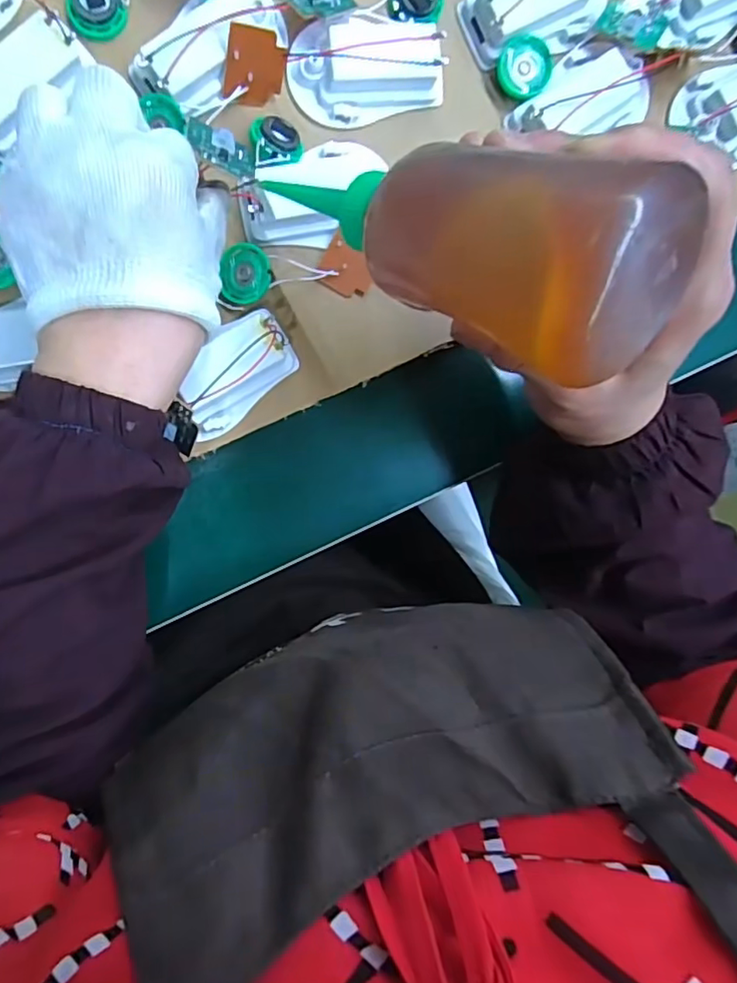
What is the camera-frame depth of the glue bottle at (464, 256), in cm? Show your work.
Edges: (256, 181), (708, 219)
True span across the line of sight ≈ 14.8 cm
Span in the image = sqrt((708 - 256)^2 + (219 - 181)^2) = 454 px
Focal length ≈ 570 px
Depth = focal length * true span / span in the image = 570 * 14.8 / 454 = 18.6 cm
